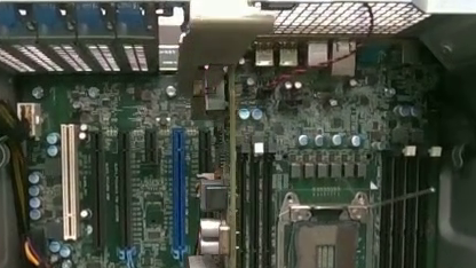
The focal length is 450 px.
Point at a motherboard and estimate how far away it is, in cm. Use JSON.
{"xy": [129, 157], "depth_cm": 34.3}
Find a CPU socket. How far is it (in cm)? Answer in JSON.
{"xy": [317, 235], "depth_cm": 35.2}
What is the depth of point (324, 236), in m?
0.352
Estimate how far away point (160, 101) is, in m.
0.343
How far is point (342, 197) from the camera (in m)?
0.352
